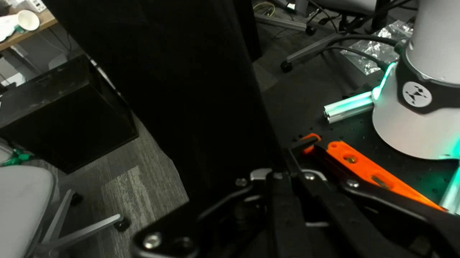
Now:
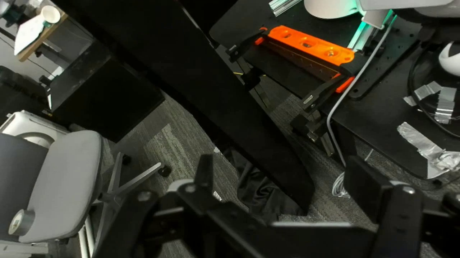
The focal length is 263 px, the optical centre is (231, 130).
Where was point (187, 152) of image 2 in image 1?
[153, 205]
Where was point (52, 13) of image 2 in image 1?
[30, 19]
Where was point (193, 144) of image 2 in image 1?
[162, 198]
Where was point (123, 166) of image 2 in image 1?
[70, 208]
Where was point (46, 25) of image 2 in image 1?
[19, 30]
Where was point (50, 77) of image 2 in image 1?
[4, 83]
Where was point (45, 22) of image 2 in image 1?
[18, 26]
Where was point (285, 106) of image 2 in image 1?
hidden
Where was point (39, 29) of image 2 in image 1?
[8, 32]
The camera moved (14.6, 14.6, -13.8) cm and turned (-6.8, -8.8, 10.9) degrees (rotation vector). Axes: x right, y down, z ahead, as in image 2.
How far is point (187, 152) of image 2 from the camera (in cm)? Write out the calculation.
Match in image 1: (153, 205)
Lens distortion: small
With the camera's turn undone = (153, 205) rotated by (6.8, 8.8, -10.9) degrees = (208, 180)
Disparity in y = 180 - 152 = 28 px
Pixels from centre = 180 - 130 = 50 px
Depth = (focal length × move down - pixels from centre × move ahead) / disparity = (263 × 14.6 - 50 × (-13.8)) / 28 = (3839.8 - (-690)) / 28 = 4529.8 / 28 = 161.8 cm
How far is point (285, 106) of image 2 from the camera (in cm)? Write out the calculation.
Match in image 1: hidden, so can't triangulate
Estimated depth ≈ 144.3 cm
